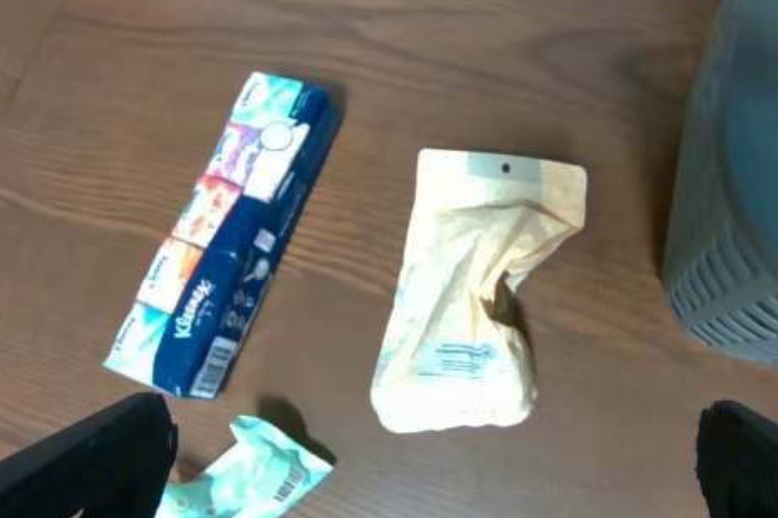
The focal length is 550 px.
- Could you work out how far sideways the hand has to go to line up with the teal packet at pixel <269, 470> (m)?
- Close to 0.116 m left.
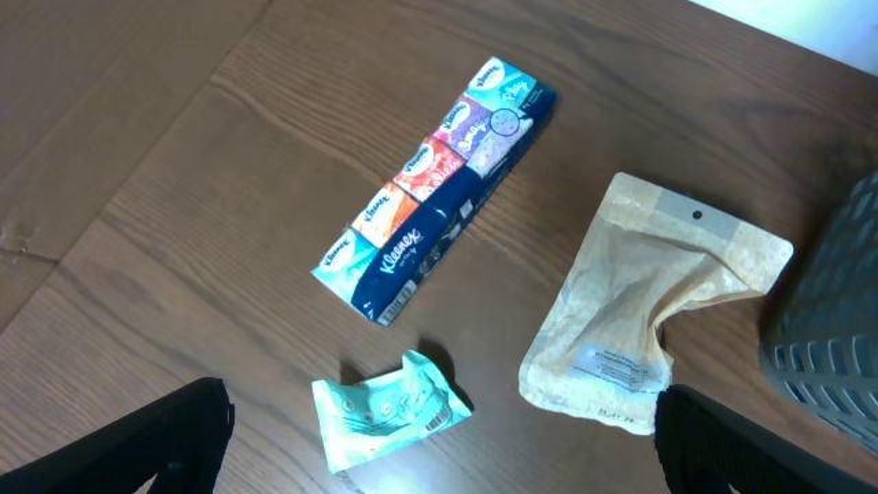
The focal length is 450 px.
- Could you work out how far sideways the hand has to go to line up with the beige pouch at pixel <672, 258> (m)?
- Close to 0.195 m right.
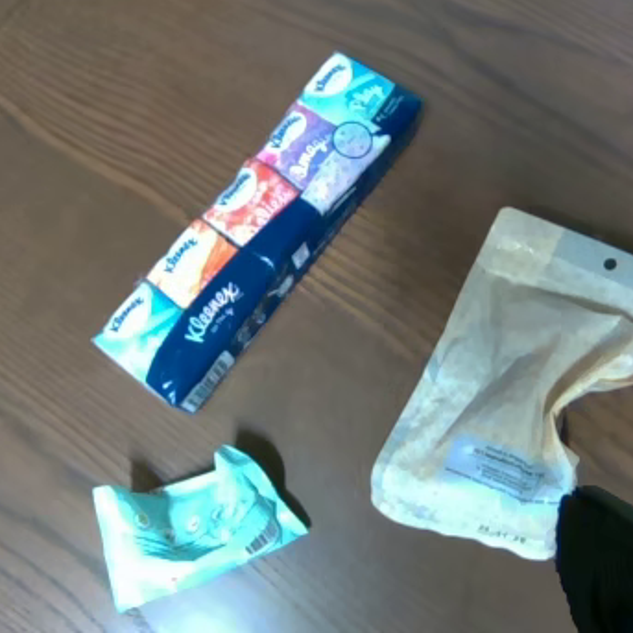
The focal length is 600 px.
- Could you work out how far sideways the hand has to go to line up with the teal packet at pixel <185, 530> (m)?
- Close to 0.053 m left.
